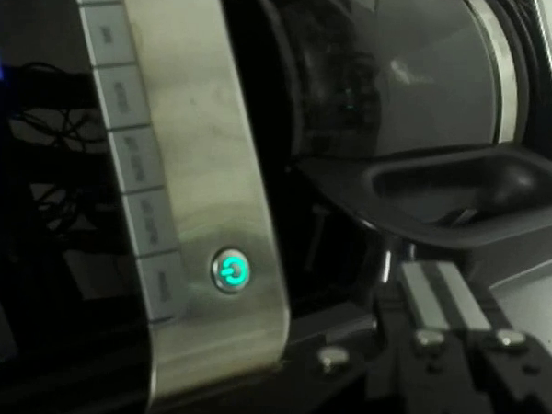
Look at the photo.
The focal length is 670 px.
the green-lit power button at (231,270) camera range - 0.182 metres
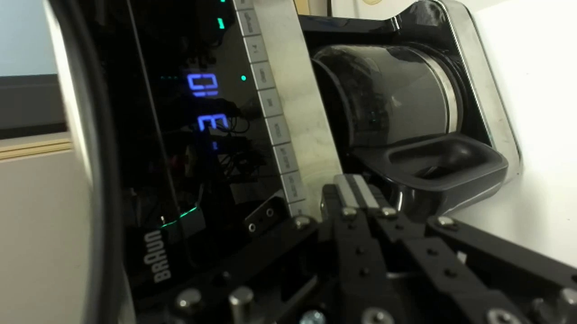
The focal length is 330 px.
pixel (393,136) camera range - 0.267 metres
